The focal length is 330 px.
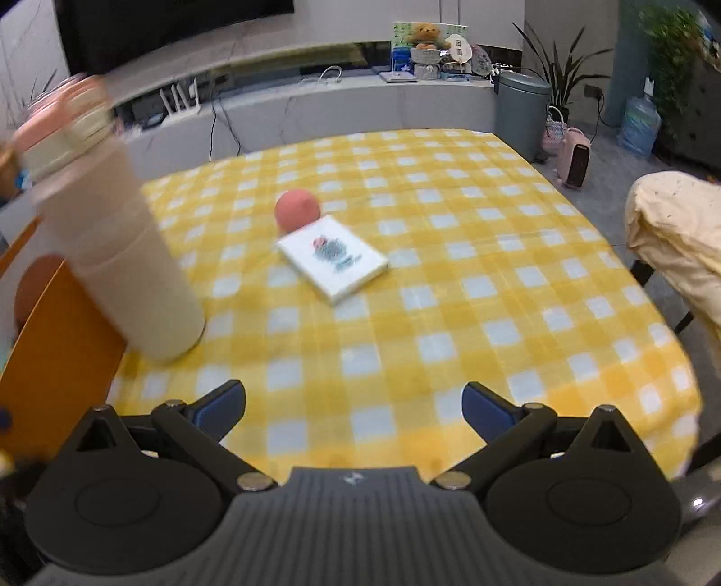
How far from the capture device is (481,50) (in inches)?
47.61

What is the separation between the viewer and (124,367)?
0.852ft

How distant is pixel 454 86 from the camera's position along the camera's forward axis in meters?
1.180

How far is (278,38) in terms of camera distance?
3.727ft

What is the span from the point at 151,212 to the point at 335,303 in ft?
0.548

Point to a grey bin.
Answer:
(521, 113)

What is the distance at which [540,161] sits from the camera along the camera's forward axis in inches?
49.16

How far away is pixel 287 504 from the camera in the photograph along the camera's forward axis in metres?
0.046

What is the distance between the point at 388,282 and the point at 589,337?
0.191 m

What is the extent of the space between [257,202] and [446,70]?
4.351 feet

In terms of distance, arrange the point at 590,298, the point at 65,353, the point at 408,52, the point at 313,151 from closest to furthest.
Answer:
the point at 65,353 → the point at 590,298 → the point at 313,151 → the point at 408,52

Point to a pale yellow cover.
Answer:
(676, 235)

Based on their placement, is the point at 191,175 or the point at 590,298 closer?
the point at 590,298

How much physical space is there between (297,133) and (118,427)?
1441mm

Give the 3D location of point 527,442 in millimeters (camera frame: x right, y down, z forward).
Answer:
(40, 33, 67)

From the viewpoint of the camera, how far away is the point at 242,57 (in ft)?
3.844

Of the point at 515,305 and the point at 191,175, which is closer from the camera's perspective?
the point at 515,305

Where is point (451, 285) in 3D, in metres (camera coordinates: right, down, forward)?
(0.087, -0.016, 0.295)

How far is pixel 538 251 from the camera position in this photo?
1.037ft
